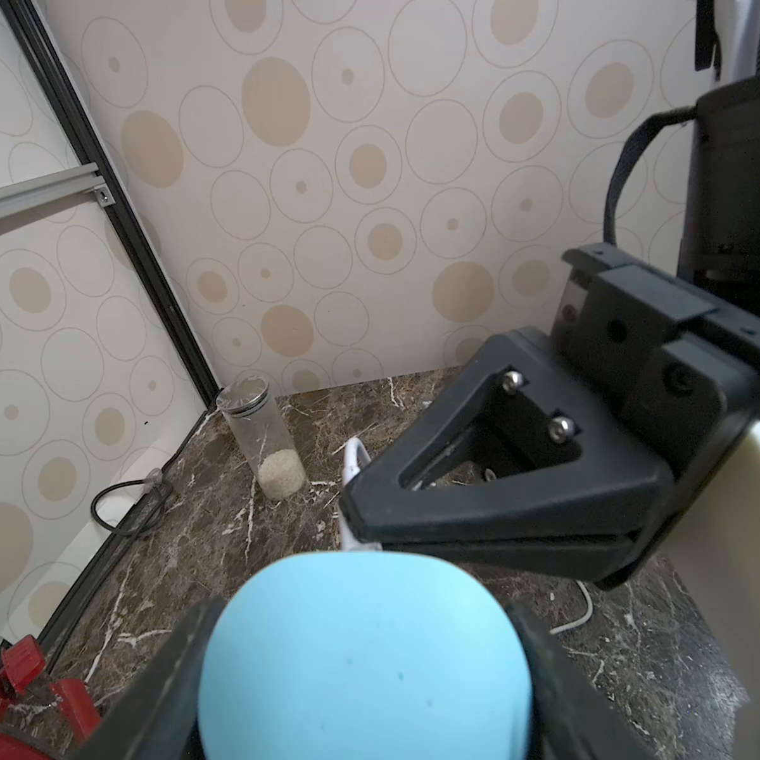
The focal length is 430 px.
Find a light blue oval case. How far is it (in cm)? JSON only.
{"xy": [365, 655], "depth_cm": 6.7}
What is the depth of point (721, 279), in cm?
15.5
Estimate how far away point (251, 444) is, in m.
0.550
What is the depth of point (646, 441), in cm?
11.3
